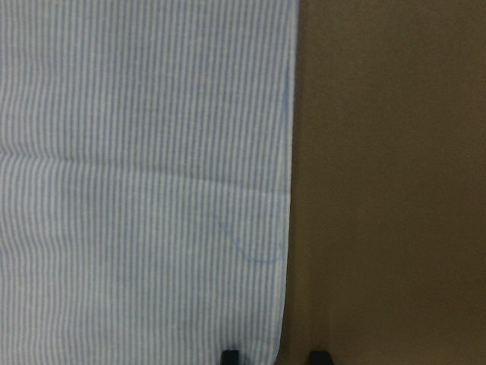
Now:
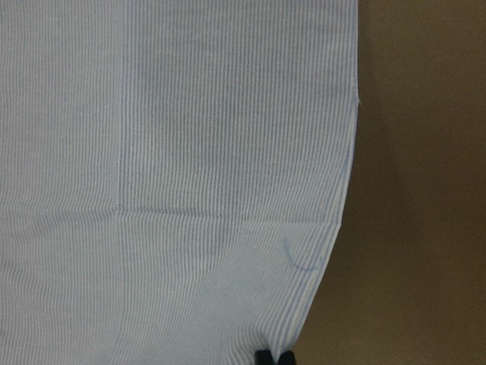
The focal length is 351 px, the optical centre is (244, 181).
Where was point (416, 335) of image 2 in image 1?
[365, 343]
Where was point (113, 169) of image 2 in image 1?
out of view
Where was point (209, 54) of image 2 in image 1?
out of view
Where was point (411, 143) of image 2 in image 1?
[379, 52]
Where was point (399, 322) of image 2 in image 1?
[342, 324]
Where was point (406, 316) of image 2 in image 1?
[353, 317]
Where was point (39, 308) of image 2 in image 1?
out of view
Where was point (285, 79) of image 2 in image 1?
out of view
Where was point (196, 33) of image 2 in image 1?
out of view
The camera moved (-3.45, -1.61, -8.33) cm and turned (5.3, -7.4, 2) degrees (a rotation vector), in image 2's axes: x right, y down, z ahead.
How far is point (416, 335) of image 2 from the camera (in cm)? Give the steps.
Match in image 1: (365, 343)
Lens distortion: small
Without the rotation = (365, 343) rotated by (-5.3, 7.4, -2) degrees = (433, 390)
Shift in y = 390 - 335 = 55 px
Pixels from centre = 390 - 181 = 209 px
Depth = (focal length * move down - pixels from centre * move ahead) / shift = (351 * (-1.61) - 209 * (-8.33)) / 55 = (-565.11 - (-1740.97)) / 55 = 1175.86 / 55 = 21.4 cm
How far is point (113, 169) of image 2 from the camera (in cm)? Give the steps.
Match in image 1: out of view, so can't triangulate
Depth by eye: about 23.7 cm
